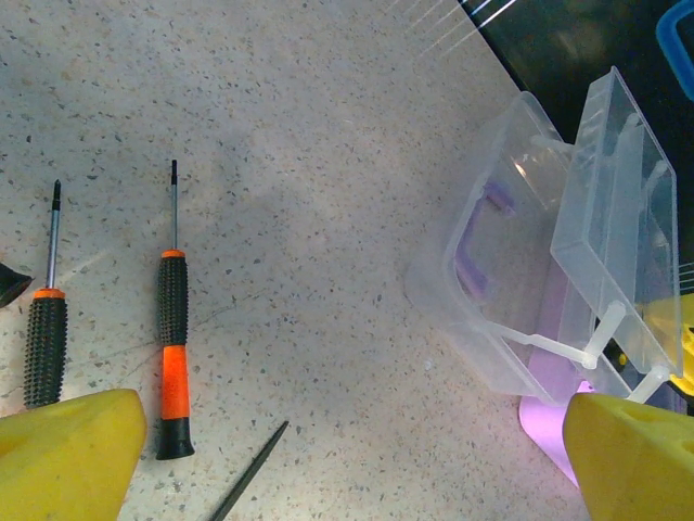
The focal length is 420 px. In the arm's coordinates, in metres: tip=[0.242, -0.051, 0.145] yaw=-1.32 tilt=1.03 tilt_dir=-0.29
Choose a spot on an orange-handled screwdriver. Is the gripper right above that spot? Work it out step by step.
Orange-handled screwdriver: at (175, 359)
Spot straight below the gripper: (169, 412)
Gap right in the picture ≈ -0.001 m
Gap up in the picture ≈ 0.022 m
Picture right, in the arm's axes = (cos(yaw), sin(yaw)) = (cos(-1.32), sin(-1.32)) = (0.248, -0.969)
Picture up, in the arm's axes = (-sin(yaw), cos(yaw)) = (0.969, 0.248)
Move = gap right × picture right + gap up × picture up = -0.001 × (0.248, -0.969) + 0.022 × (0.969, 0.248) = (0.021, 0.006) m
Target = tip + move = (0.242, -0.051) + (0.021, 0.006) = (0.263, -0.045) m
Distance to move = √(0.021² + 0.006²) = 0.022 m
Lined up (within 0.02 m)? 0.022 ≥ 0.02, so no
